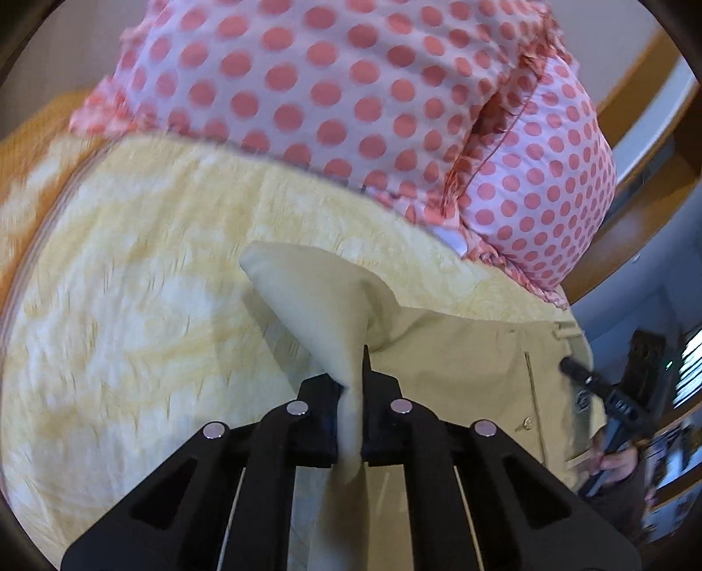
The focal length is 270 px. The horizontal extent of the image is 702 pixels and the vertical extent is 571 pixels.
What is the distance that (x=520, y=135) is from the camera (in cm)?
30.6

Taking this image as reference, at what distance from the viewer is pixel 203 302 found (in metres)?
0.137

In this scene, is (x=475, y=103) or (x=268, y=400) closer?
(x=268, y=400)

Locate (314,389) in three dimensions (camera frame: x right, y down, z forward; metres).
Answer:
(-0.013, 0.035, 0.090)

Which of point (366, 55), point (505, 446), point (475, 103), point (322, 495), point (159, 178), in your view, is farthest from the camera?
point (475, 103)

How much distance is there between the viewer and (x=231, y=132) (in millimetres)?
212

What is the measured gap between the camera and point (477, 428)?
67mm

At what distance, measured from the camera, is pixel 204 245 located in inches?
6.17

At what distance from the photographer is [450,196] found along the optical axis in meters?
0.330

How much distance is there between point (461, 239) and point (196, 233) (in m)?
0.300

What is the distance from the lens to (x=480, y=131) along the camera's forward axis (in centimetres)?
35.4

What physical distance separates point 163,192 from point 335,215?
153mm

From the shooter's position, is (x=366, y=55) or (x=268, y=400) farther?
(x=366, y=55)

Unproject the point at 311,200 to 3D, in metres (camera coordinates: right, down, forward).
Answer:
(-0.036, -0.080, 0.238)

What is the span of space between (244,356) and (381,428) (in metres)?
0.090

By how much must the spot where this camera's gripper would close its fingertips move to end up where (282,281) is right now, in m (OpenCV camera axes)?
(-0.031, -0.038, -0.008)

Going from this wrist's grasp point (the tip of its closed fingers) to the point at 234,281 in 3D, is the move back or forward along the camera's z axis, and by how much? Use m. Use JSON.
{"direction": "forward", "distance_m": 0.025}

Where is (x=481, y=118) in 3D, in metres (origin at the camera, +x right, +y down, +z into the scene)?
(0.218, -0.282, 0.348)

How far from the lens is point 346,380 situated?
9.2 centimetres

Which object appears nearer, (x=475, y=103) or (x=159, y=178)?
(x=159, y=178)

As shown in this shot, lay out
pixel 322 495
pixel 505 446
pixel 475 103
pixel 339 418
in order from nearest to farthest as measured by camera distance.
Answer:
pixel 505 446 < pixel 339 418 < pixel 322 495 < pixel 475 103

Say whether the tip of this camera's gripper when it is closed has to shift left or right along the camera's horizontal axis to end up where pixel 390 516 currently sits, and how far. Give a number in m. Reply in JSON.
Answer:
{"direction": "right", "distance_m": 0.023}

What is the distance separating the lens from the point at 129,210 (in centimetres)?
13.6

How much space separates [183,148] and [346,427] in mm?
258

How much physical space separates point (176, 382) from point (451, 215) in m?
0.343

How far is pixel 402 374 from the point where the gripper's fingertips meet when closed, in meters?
0.053

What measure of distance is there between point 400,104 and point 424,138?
0.050m
